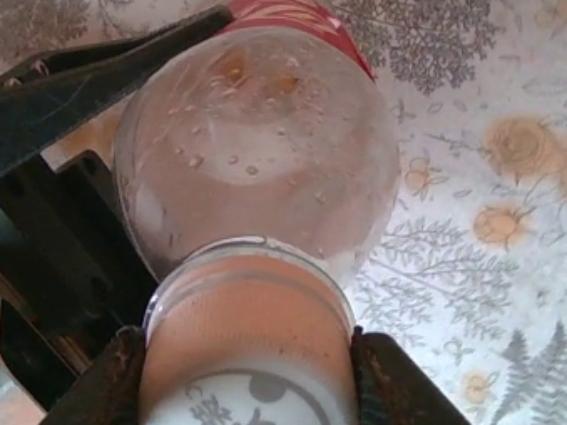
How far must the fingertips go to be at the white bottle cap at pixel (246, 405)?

About 11 millimeters.

